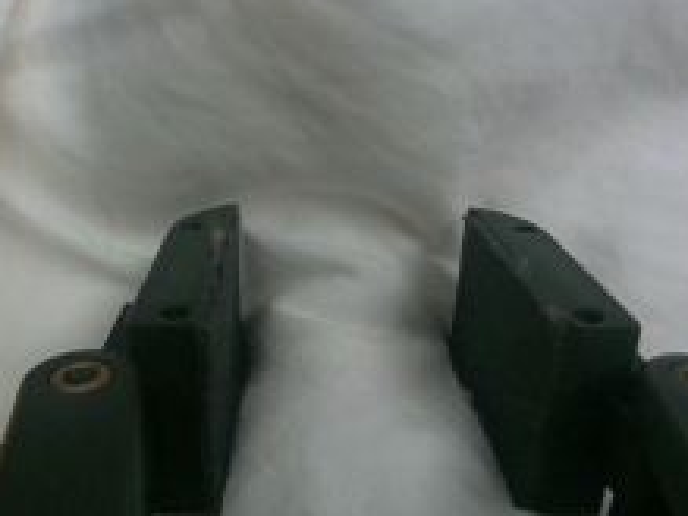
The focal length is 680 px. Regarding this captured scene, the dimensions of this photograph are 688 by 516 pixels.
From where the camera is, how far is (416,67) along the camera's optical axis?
5.50 inches

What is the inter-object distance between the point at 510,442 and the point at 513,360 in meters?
0.011

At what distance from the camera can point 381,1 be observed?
0.441ft

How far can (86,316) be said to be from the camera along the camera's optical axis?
0.125 metres

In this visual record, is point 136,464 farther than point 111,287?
No

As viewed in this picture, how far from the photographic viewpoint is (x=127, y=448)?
61 millimetres

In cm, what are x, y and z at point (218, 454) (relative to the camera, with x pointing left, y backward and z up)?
(1.6, -8.5, -2.5)

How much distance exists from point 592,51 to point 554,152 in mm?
25

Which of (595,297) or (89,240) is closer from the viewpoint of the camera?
(595,297)

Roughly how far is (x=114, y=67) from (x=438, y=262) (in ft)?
0.261

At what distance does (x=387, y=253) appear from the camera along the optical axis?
5.37 inches

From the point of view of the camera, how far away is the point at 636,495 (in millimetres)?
74

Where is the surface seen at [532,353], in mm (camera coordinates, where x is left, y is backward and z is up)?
(-22, -83, -11)

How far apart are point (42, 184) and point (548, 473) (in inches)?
4.37

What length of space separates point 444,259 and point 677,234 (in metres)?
0.050

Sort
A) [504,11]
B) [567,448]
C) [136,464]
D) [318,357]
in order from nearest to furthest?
[136,464], [567,448], [318,357], [504,11]

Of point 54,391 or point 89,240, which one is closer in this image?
point 54,391

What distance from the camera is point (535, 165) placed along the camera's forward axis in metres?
0.152

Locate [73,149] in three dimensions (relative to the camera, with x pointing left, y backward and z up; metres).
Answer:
(0.057, -0.140, 0.023)

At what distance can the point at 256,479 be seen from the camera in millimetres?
93

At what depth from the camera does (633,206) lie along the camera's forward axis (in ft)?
0.493

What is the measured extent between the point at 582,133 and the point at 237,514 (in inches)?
4.48

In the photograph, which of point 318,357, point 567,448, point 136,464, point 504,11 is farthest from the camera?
point 504,11
